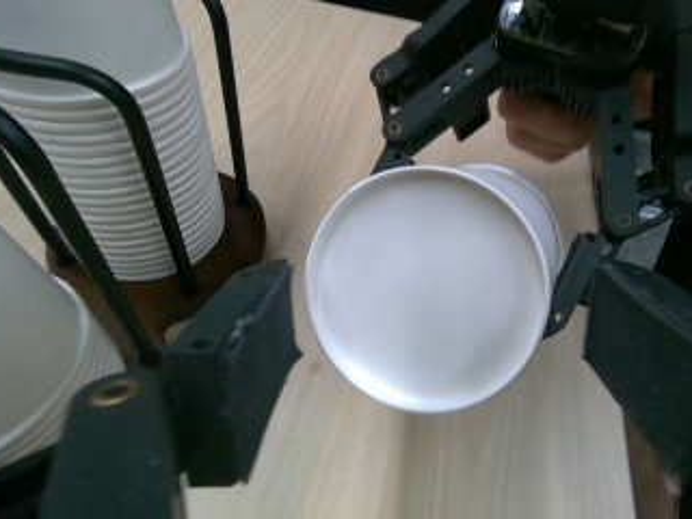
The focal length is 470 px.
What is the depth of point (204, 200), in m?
0.221
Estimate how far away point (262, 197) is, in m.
0.289
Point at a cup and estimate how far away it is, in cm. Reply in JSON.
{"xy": [435, 254], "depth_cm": 10.7}
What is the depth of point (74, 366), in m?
0.153
